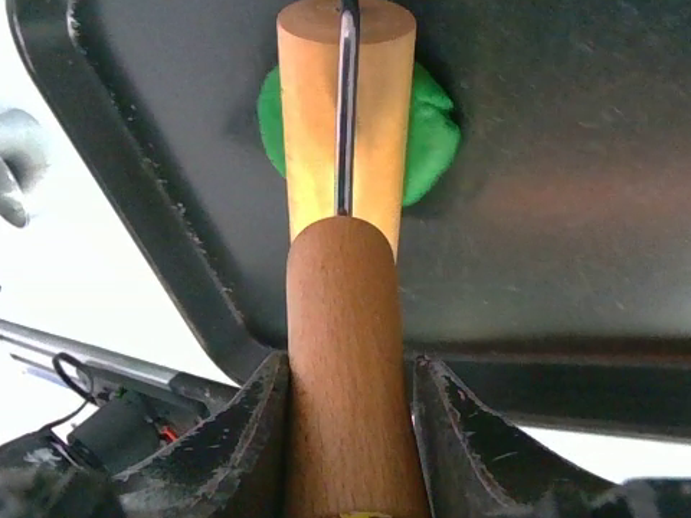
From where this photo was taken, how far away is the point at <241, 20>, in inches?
It's about 9.6 inches away.
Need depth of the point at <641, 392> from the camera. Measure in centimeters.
It's about 21.7 centimeters away.
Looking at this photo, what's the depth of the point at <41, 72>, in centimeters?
The camera is 32.2 centimeters from the point at <41, 72>.
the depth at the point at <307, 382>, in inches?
It's about 4.7 inches away.
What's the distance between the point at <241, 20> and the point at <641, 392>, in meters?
Roughly 0.204 meters.
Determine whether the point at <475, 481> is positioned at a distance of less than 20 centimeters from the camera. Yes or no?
Yes.
